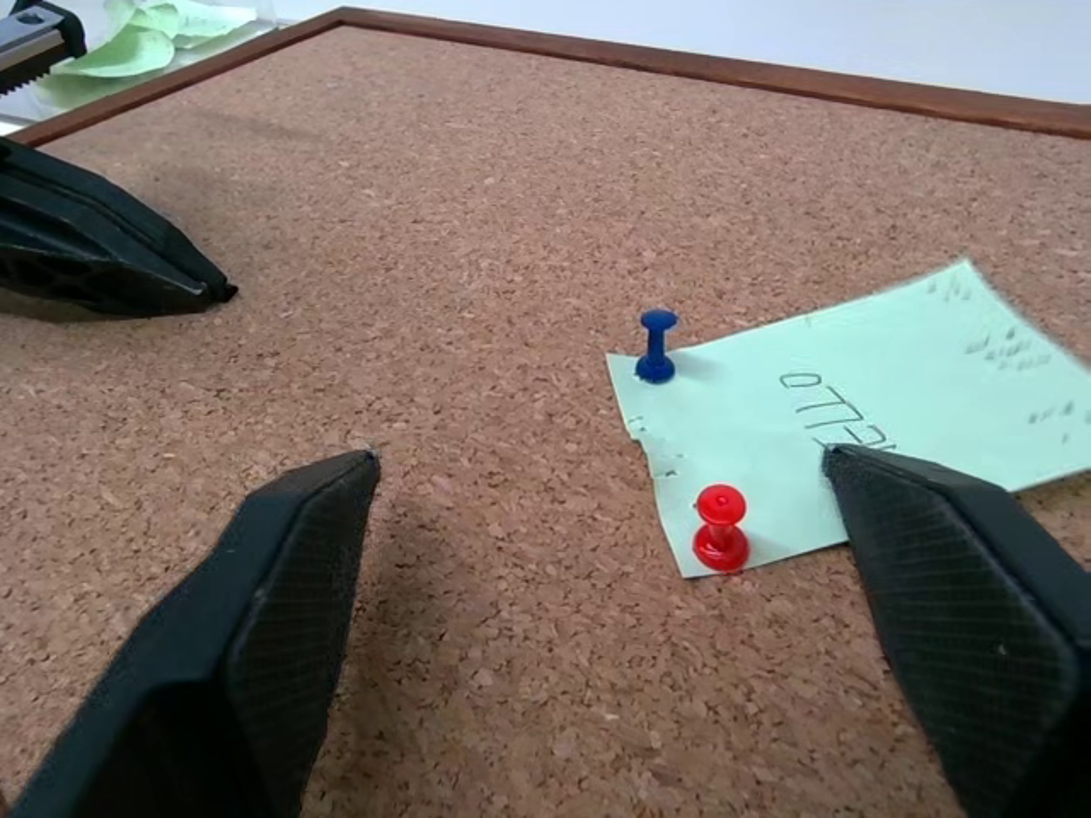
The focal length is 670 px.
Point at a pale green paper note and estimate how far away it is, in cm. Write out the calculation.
Position in the image: (870, 418)
Endpoints: (650, 469), (1075, 356)
Apparent size = sqrt((1075 - 650)**2 + (469 - 356)**2) = 440 px
True size ~ 7.8 cm
Distance = focal length * true size / apparent size = 670 * 7.8 / 440 = 11.9 cm
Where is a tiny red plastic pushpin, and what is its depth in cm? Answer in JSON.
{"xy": [718, 527], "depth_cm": 9.3}
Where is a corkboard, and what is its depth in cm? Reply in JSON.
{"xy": [427, 205], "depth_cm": 18.7}
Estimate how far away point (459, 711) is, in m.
0.088
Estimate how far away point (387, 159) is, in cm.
21.2
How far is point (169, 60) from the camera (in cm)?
33.7
